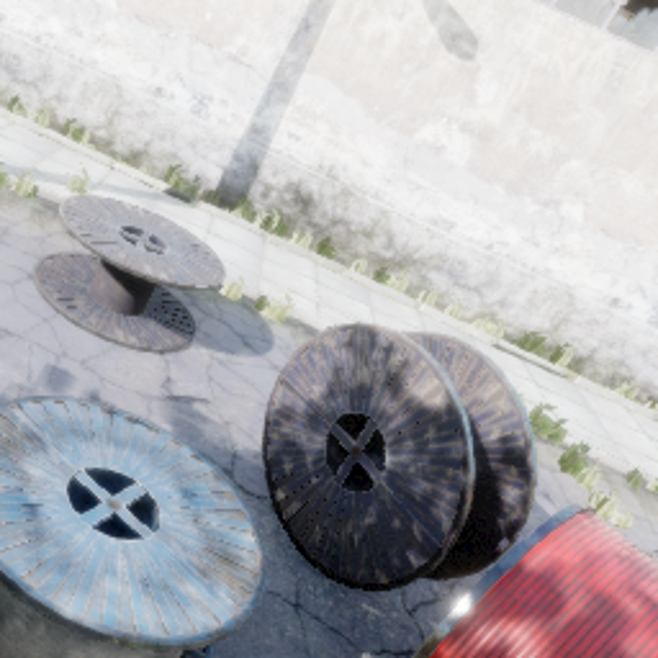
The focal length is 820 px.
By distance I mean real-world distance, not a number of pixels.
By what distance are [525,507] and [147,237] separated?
16.4 feet

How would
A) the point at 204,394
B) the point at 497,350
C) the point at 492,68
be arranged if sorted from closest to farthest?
the point at 204,394 < the point at 492,68 < the point at 497,350

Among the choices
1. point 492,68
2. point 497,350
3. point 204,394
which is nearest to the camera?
point 204,394

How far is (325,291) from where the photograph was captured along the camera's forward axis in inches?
542

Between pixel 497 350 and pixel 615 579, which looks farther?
pixel 497 350

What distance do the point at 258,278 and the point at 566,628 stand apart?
8.63 meters

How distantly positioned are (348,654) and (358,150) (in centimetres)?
1007

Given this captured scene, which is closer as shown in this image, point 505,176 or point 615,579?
point 615,579

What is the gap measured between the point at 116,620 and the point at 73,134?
38.0 feet

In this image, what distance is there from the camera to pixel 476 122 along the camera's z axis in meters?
14.8

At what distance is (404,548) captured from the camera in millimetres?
6618

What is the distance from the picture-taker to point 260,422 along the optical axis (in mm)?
8891

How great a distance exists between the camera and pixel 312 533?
724cm

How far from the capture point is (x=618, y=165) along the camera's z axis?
1522 centimetres

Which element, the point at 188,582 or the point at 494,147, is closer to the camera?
the point at 188,582

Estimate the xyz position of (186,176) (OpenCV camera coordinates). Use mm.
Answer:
(-2689, -2871, 14944)

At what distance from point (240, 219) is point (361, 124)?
2.70 metres

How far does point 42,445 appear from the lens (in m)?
5.19

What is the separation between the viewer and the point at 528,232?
15618mm

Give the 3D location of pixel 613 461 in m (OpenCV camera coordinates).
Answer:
(3.81, 1.78, 13.02)

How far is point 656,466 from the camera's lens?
46.2ft

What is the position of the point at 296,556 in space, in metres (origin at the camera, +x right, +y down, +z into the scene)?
(-0.34, 1.89, 7.23)

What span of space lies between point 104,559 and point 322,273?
1026cm
